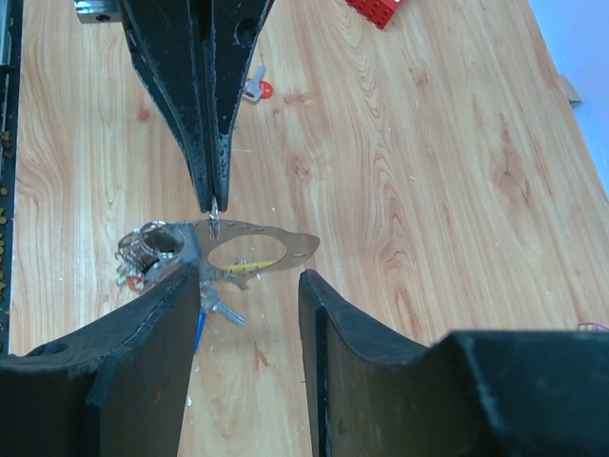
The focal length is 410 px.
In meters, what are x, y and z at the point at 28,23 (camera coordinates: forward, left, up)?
(0.387, 0.283, 0.211)

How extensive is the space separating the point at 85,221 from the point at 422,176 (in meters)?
0.36

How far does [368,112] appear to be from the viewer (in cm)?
49.5

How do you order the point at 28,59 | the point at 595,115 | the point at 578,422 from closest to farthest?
the point at 578,422
the point at 28,59
the point at 595,115

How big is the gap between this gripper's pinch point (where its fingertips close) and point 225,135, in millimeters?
53

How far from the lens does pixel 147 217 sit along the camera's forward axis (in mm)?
368

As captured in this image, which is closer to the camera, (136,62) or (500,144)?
(136,62)

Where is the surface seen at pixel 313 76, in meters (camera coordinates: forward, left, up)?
(0.485, -0.010, 0.180)

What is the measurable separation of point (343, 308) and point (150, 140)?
35.0 centimetres

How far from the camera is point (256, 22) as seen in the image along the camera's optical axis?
127 millimetres

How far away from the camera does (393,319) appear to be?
0.42 metres

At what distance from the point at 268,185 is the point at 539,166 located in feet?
1.22

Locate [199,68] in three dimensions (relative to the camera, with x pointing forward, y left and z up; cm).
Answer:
(13.3, 3.5, 5.3)

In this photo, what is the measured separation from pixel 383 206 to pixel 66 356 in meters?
0.41

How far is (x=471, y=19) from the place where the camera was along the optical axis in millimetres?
612

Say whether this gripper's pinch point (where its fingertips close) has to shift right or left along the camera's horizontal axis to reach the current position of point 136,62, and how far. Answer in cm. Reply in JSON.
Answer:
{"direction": "left", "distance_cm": 5.1}

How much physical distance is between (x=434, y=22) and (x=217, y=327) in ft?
1.67

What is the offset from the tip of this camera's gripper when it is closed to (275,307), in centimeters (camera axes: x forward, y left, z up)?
(23.5, 0.7, -5.6)

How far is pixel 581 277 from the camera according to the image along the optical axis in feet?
1.71

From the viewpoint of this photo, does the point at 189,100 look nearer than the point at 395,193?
Yes

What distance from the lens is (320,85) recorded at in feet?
1.59

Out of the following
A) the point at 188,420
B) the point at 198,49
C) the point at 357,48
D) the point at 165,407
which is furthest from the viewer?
the point at 357,48

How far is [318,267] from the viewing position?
0.41 m

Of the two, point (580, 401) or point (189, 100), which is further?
point (189, 100)

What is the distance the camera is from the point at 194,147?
0.494 feet

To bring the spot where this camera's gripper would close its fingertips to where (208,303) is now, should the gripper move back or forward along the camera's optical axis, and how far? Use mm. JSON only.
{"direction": "forward", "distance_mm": 213}

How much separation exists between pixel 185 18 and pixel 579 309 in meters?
0.55
